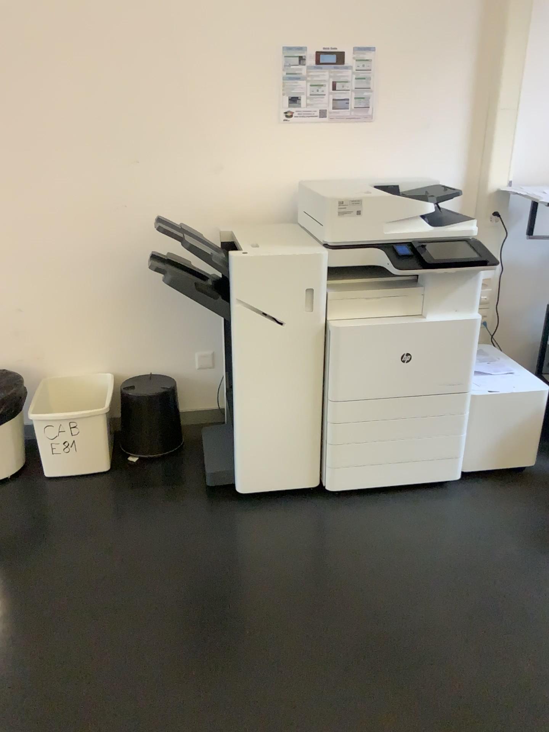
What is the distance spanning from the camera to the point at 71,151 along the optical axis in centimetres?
251

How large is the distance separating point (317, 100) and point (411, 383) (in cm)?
129

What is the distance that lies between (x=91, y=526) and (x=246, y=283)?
3.58 feet

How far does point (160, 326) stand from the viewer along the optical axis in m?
2.87

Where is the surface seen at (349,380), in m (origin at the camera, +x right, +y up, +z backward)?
(0.28, -0.08, -2.28)

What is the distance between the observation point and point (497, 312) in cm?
325

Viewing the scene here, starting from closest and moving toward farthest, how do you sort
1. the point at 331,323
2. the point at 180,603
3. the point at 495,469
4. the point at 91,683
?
the point at 91,683 < the point at 180,603 < the point at 331,323 < the point at 495,469

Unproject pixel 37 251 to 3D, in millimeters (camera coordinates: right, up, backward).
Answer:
(-1021, 460, -2631)

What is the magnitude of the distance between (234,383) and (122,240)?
0.91 m

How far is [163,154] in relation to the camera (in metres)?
2.59

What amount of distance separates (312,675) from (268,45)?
2321 mm

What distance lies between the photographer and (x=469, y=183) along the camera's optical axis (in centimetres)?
287

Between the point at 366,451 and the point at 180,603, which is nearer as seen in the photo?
the point at 180,603

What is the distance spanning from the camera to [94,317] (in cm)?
279

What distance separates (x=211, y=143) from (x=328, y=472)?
147cm

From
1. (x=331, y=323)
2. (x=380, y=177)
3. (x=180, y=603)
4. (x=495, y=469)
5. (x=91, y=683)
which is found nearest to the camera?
(x=91, y=683)

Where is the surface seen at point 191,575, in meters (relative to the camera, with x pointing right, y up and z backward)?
(-0.28, -0.73, -2.06)

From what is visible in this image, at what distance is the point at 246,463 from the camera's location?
2.39 m

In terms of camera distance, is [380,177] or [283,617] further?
[380,177]

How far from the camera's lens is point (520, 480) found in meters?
2.57

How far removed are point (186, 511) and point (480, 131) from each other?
2140 millimetres

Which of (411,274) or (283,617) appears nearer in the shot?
(283,617)

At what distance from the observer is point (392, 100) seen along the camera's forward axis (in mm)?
2680
